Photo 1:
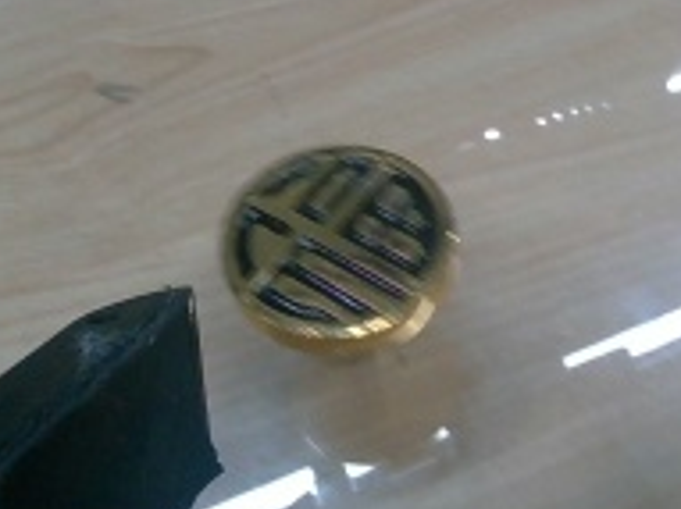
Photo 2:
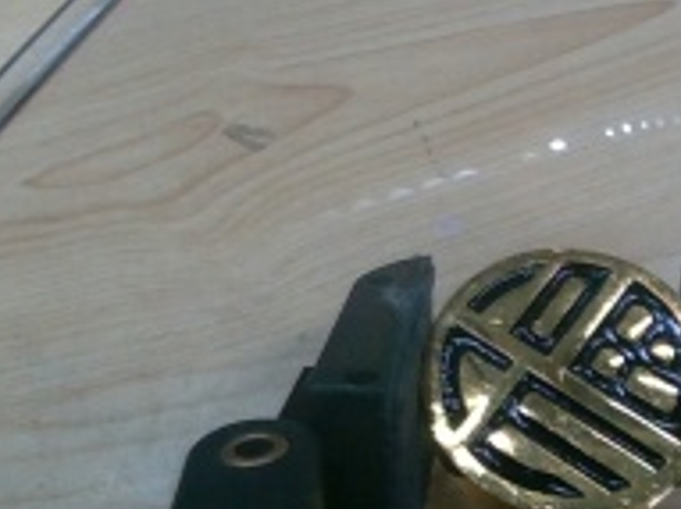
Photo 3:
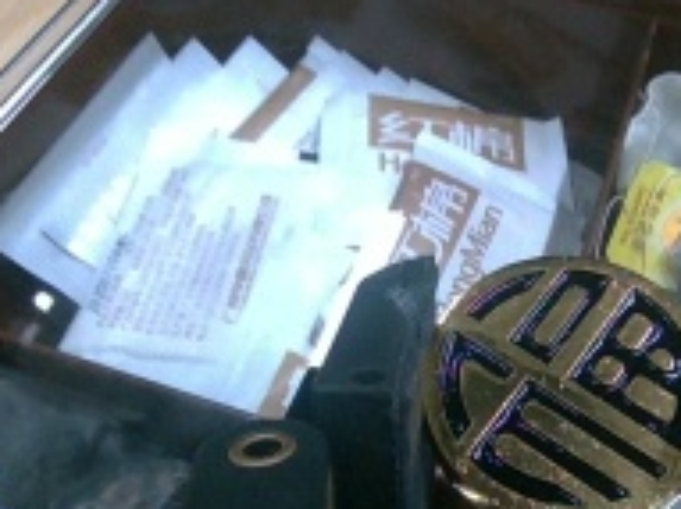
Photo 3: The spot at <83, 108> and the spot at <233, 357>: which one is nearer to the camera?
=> the spot at <233, 357>
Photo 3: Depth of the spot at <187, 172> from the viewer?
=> 19.8cm
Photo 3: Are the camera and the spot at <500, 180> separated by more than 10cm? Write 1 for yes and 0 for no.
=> 1
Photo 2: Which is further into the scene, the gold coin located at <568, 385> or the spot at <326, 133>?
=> the spot at <326, 133>
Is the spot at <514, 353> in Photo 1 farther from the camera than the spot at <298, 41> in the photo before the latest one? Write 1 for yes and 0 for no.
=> 0
